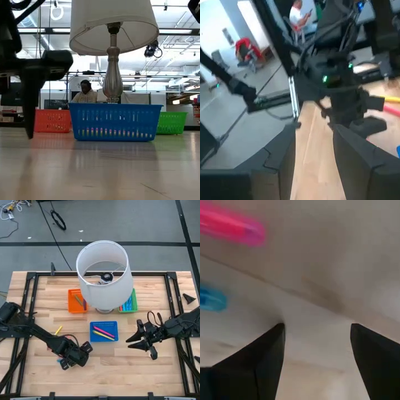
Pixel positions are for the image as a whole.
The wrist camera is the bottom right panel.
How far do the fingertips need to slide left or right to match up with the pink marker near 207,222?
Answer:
left by 0.044 metres
